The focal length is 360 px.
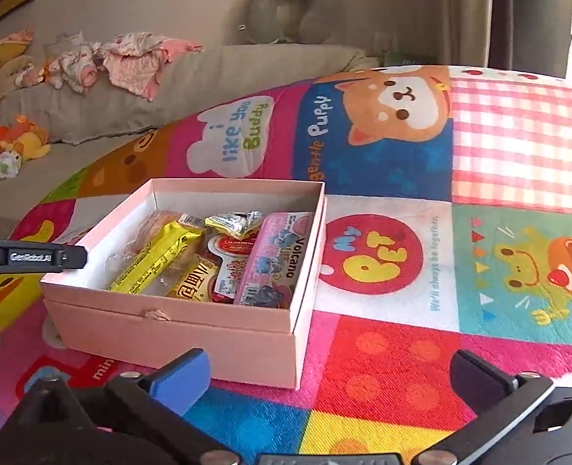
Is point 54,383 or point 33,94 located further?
point 33,94

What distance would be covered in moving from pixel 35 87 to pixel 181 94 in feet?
2.80

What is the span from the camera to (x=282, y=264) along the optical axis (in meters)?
0.27

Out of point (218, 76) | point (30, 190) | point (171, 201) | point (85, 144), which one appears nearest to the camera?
point (171, 201)

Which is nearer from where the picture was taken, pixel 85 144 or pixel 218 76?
pixel 218 76

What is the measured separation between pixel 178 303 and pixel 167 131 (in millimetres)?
413

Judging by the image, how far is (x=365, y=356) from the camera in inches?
9.82

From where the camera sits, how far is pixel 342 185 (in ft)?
1.46

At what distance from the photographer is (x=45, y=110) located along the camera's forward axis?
4.327ft

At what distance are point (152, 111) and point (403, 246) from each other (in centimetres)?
110.3

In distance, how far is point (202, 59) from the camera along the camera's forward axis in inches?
43.31

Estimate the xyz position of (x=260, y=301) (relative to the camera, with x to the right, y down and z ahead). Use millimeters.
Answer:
(-17, 45, 240)

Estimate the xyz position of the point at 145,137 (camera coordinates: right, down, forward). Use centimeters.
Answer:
(-23.5, -15.9, 57.2)

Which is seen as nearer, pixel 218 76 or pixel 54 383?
pixel 54 383

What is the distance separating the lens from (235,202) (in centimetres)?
38.8

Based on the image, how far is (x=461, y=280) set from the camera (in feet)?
1.05

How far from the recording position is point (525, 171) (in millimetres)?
374

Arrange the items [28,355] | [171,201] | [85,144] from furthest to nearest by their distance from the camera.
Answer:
1. [85,144]
2. [171,201]
3. [28,355]

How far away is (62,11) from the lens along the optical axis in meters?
1.33

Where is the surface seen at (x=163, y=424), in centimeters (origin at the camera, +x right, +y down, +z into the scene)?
(-2.6, 3.8, 6.6)

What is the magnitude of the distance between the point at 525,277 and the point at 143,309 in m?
0.34

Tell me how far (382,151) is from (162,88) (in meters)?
0.98

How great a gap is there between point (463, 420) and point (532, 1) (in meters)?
1.06
